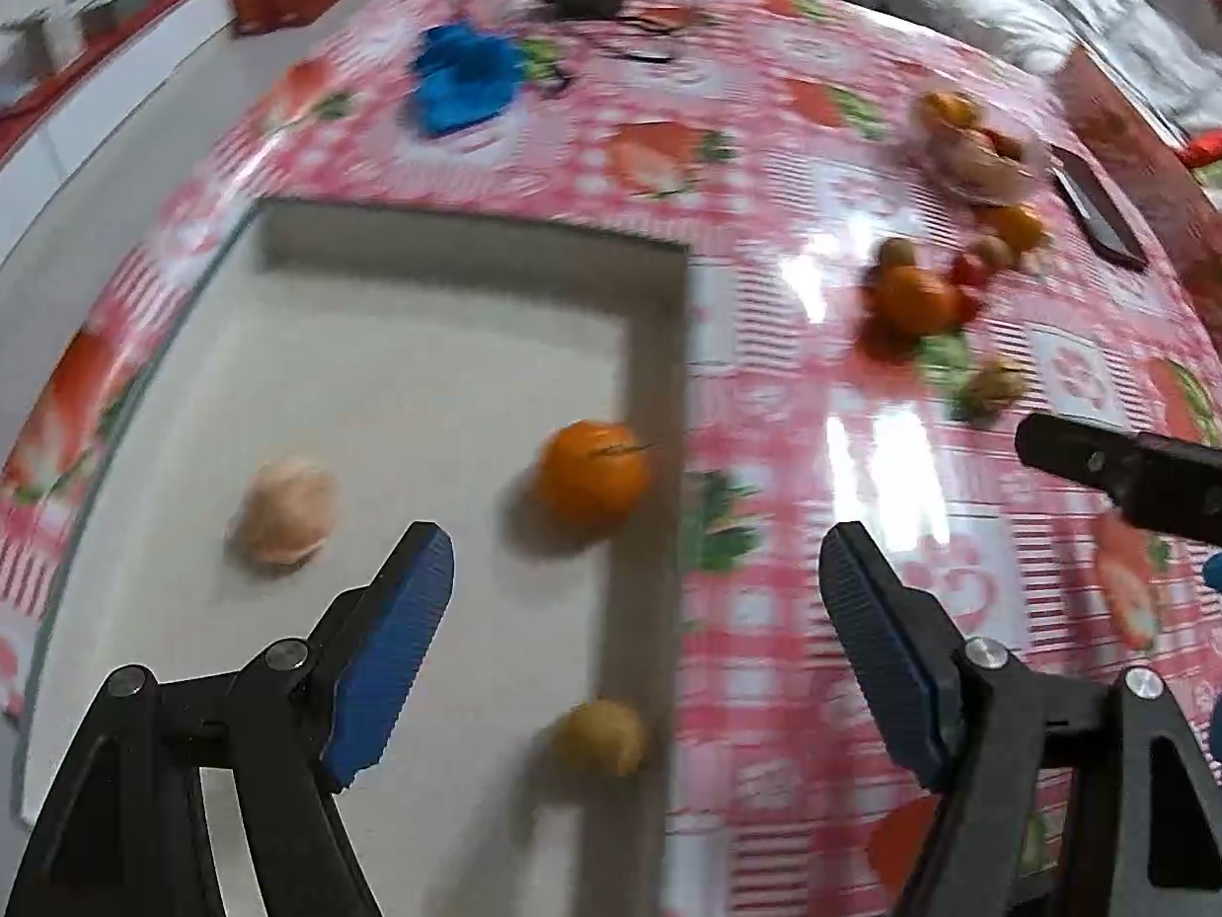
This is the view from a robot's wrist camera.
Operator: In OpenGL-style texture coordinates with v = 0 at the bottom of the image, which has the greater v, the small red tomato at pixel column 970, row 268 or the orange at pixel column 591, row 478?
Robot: the small red tomato
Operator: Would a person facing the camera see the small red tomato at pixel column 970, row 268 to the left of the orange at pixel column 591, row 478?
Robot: yes
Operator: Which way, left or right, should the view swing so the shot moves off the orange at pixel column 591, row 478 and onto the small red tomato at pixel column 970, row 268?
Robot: right
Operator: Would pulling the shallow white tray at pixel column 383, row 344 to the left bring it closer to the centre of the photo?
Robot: no
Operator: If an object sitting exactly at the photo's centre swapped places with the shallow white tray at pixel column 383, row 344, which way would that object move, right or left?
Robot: left
